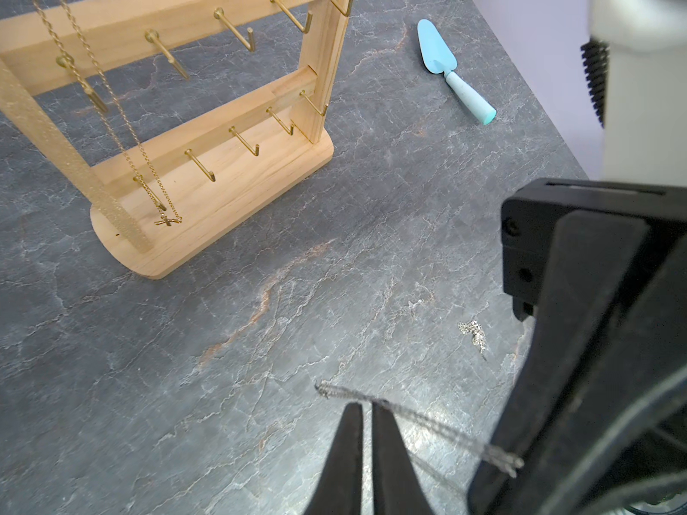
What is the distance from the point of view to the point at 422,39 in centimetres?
47.3

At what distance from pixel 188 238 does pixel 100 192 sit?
9.7 centimetres

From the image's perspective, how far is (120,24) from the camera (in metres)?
0.145

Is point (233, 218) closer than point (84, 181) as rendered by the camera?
No

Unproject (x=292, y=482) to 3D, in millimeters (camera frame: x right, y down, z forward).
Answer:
(-44, 183, 257)

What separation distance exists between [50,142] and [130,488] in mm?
232

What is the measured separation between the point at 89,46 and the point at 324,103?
19.6cm

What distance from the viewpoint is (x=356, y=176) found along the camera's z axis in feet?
1.226

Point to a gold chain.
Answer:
(167, 220)

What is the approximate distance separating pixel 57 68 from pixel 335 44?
0.620ft

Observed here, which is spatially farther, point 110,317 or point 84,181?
point 110,317

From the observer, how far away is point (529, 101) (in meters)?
0.534

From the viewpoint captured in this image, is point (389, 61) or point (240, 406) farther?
point (389, 61)

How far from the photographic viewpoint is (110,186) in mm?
209

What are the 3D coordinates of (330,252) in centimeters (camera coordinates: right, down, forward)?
(-1.3, -0.6, 33.2)

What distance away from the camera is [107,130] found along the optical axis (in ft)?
1.023

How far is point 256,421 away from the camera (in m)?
0.264

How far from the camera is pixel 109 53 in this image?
0.494 ft
